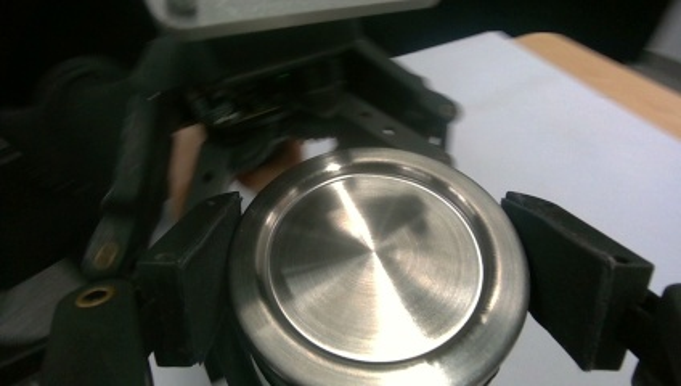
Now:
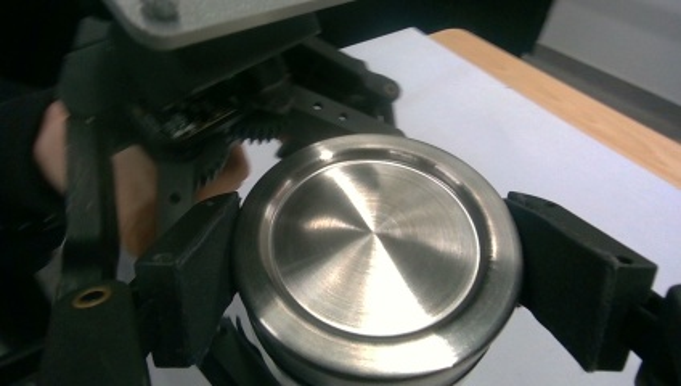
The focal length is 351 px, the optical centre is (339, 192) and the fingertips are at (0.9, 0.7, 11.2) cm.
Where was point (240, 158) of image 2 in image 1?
[294, 152]
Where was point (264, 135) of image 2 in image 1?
[312, 136]
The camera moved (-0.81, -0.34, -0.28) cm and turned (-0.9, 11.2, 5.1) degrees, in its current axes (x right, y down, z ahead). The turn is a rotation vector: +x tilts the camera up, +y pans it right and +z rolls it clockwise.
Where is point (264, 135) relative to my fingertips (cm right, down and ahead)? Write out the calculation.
Match in image 1: (312, 136)
Lens distortion: small
Without the rotation = (312, 136) rotated by (0.9, -11.2, -5.1) degrees = (236, 134)
Parallax in x = 236 - 264 = -28 px
Pixels from centre = 236 - 339 = -103 px
Depth = (focal length * move right - pixels from centre * move ahead) / parallax = (351 * (-0.81) - (-103) * (-0.28)) / (-28) = (-284.31 - 28.84) / (-28) = -313.15 / (-28) = 11.2 cm
Right of the camera = (x - centre x) * depth / focal length = (264 - 339) * 11.2 / 351 = -2.4 cm
Down from the camera = (y - centre y) * depth / focal length = (135 - 192) * 11.2 / 351 = -1.8 cm
From the fingertips = (right, down, depth) - fingertips = (-2.4, -1.8, 11.2) - (0.9, 0.7, 11.2) = (-3.3, -2.5, 0.0) cm
Would the fingertips close on that exact spot? no
